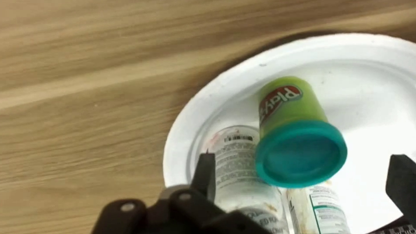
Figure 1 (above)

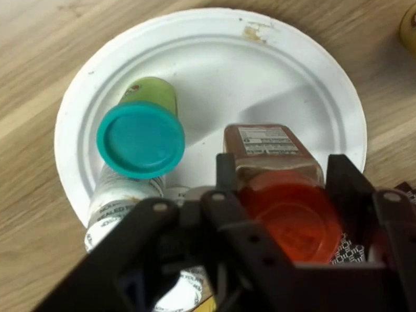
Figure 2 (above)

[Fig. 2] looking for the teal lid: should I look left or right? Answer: Left
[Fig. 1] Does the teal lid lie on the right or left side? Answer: Right
